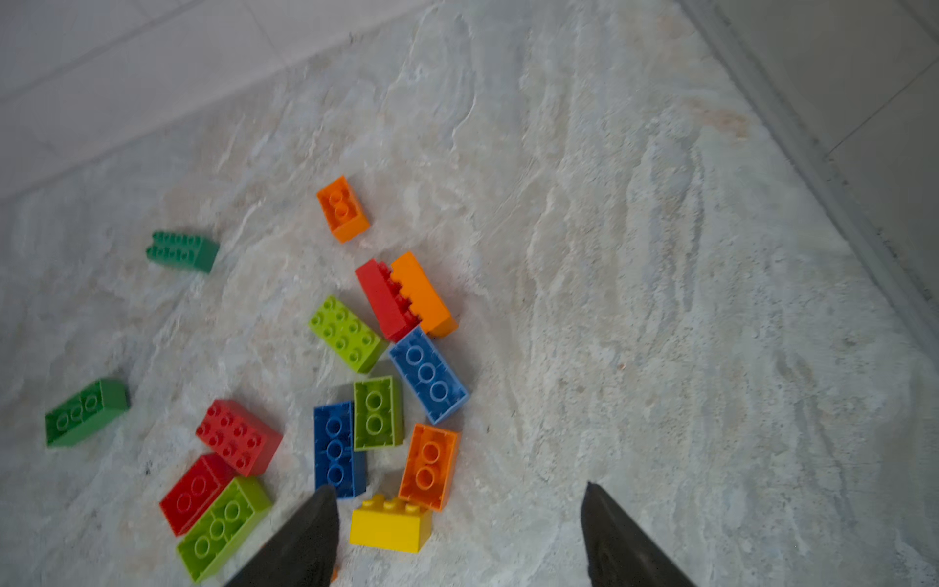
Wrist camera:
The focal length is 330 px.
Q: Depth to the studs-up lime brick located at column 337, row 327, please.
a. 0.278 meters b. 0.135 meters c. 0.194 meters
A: a. 0.278 meters
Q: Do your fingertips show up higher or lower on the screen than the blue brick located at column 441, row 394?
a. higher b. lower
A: b. lower
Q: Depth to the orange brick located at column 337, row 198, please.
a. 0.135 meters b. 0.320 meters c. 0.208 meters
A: b. 0.320 meters
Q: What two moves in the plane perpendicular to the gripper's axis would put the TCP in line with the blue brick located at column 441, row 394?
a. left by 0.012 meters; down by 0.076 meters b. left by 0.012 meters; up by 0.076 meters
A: a. left by 0.012 meters; down by 0.076 meters
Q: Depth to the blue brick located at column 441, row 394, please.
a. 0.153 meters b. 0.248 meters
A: b. 0.248 meters
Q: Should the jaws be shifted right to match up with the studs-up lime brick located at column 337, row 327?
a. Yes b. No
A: b. No
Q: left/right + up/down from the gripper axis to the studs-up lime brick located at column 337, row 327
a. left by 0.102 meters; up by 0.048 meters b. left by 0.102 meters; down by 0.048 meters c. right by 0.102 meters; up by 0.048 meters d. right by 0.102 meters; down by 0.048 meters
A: b. left by 0.102 meters; down by 0.048 meters
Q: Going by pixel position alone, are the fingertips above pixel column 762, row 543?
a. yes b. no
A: a. yes
